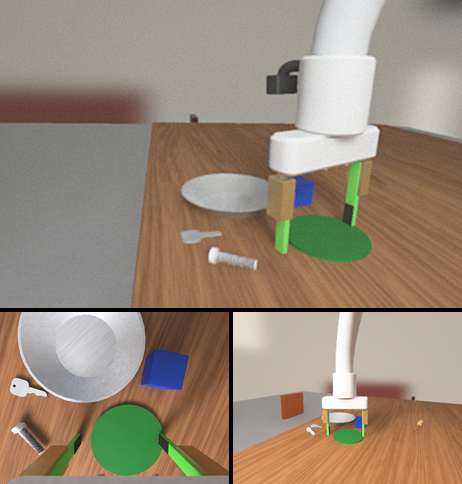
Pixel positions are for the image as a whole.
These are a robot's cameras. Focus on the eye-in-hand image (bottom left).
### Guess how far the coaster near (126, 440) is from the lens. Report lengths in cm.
16.5cm

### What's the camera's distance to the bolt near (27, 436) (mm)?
153mm

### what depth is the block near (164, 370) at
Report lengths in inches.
5.0in

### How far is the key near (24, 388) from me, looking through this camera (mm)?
155mm

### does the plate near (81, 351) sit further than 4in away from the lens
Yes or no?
Yes

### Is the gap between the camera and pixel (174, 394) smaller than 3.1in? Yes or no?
No

